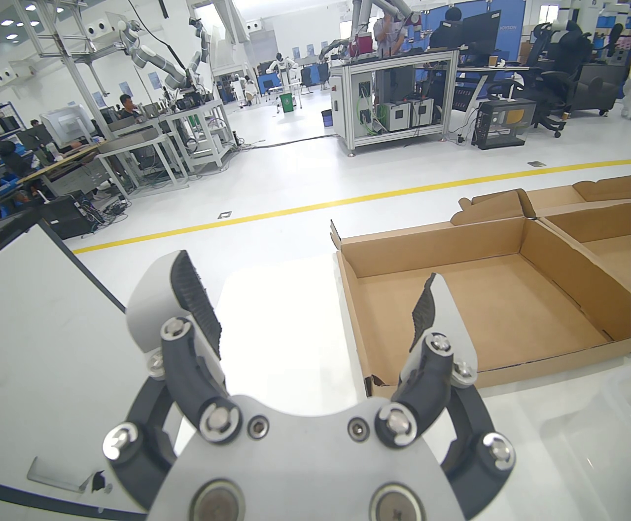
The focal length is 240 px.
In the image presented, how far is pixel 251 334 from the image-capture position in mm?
363

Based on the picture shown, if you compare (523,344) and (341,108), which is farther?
(341,108)

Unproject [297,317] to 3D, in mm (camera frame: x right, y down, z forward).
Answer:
(-15, 85, 374)

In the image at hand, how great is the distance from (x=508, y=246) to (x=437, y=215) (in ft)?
5.021

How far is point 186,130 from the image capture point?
12.135ft

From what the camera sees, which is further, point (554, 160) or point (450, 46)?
point (450, 46)

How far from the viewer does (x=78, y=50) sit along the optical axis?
2992 mm

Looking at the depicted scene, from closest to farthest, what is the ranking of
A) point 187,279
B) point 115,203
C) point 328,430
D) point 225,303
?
1. point 328,430
2. point 187,279
3. point 225,303
4. point 115,203

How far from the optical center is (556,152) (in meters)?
2.206

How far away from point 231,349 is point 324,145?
3683mm

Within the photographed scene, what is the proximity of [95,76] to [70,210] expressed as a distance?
8.353 feet

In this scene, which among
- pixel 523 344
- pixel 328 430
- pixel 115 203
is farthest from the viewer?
pixel 115 203

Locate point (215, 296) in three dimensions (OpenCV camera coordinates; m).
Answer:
(-0.591, 0.212, 1.510)

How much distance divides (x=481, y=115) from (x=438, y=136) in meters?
0.584

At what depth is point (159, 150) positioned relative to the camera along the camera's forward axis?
3.080 metres

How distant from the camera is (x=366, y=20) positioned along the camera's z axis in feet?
8.131

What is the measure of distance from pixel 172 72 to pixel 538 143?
4460 mm

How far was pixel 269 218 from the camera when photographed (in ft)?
6.987

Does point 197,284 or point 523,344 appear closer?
point 197,284

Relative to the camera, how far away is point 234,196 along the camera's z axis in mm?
2683

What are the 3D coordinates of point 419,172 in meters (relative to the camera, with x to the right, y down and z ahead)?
(1.122, -0.913, 2.328)

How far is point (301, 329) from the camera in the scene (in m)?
0.356

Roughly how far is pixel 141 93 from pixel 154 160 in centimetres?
167.1
